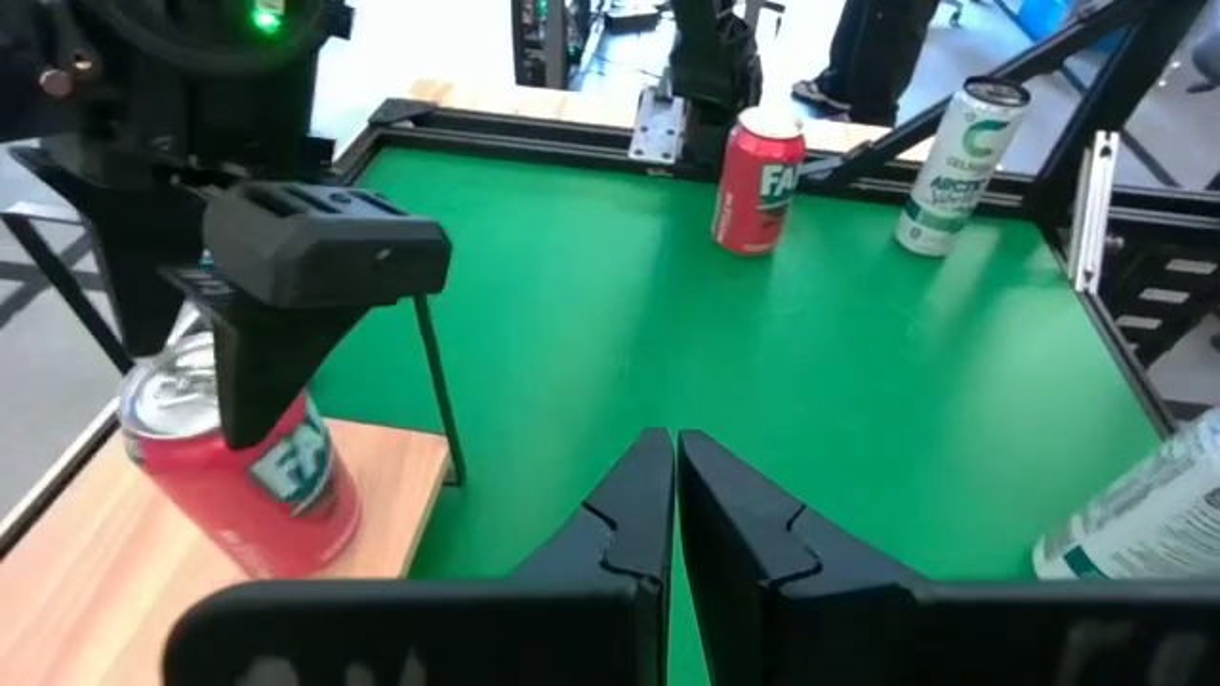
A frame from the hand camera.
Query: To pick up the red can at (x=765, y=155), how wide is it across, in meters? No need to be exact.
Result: 0.06 m
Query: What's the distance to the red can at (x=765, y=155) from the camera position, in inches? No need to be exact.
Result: 20 in
